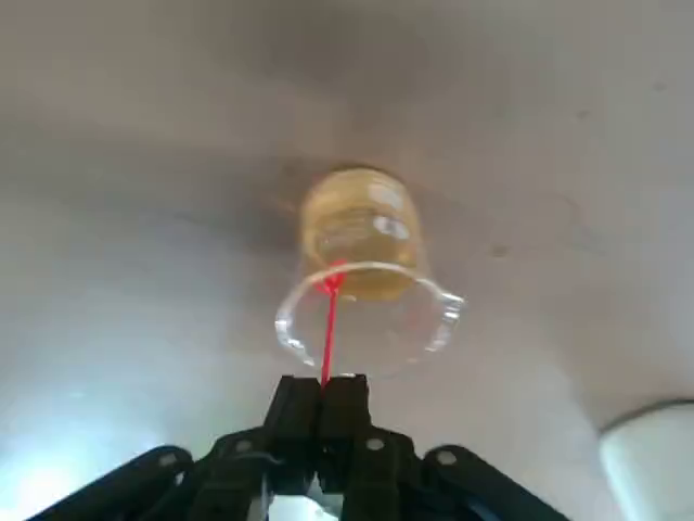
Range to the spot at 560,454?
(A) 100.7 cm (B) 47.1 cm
B
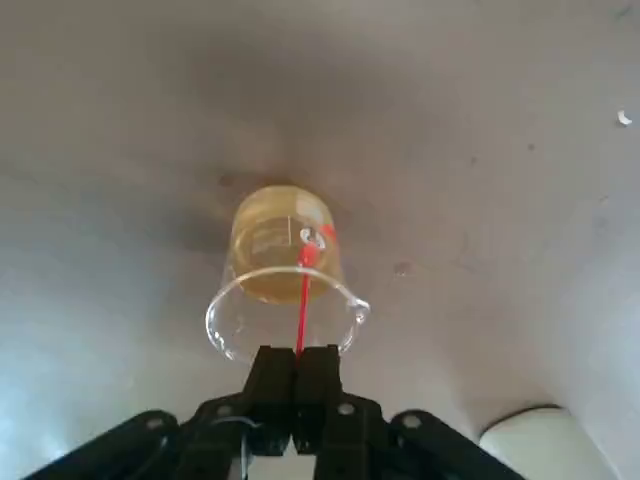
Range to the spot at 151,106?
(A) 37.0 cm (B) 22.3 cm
B
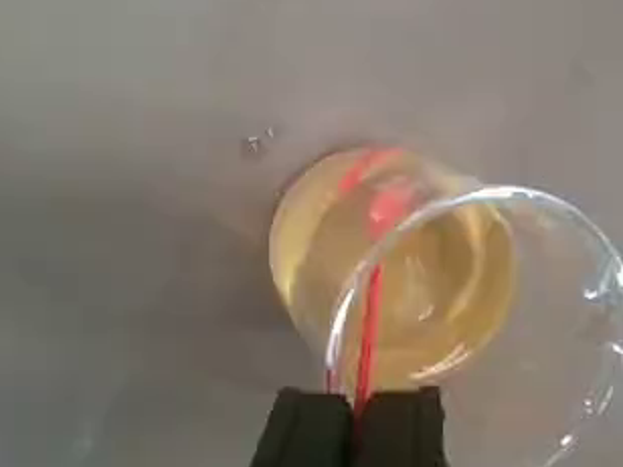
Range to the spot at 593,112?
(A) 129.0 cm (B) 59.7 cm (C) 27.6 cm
C
